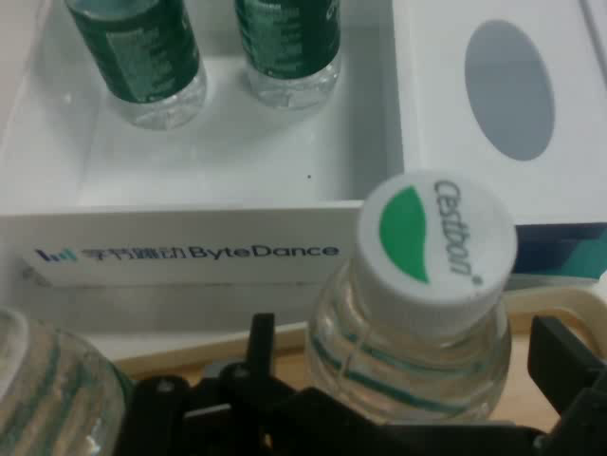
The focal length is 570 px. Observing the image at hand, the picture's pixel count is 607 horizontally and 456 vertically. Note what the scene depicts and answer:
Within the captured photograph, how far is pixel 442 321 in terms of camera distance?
0.117 metres

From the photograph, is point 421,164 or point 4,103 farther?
point 4,103

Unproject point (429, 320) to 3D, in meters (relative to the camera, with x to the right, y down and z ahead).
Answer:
(0.025, 0.019, 0.117)

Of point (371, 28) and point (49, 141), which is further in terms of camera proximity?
point (371, 28)

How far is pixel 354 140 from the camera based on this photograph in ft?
1.174

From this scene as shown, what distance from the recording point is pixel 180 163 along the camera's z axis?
35.8 centimetres

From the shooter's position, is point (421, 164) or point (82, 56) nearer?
point (421, 164)

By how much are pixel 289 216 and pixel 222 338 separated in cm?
7.8

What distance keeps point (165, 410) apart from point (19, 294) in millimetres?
249

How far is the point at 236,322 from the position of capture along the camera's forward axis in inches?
12.22

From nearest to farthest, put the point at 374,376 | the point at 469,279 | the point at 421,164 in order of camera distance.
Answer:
1. the point at 469,279
2. the point at 374,376
3. the point at 421,164

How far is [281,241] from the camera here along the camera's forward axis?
10.76 inches

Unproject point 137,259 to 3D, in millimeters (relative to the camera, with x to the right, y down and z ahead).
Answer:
(-85, 17, 294)

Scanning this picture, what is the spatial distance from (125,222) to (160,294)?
0.072 m

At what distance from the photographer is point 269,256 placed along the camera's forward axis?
0.286 metres

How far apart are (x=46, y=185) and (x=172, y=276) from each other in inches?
3.36

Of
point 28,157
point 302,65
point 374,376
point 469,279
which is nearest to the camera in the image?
point 469,279

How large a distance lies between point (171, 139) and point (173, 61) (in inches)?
2.24

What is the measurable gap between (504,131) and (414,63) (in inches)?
2.28

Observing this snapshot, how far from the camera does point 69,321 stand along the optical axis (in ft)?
1.033

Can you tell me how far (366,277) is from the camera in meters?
0.119

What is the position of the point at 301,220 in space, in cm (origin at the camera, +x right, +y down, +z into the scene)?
(-0.1, -0.3, 25.6)

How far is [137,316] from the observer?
31.5 centimetres
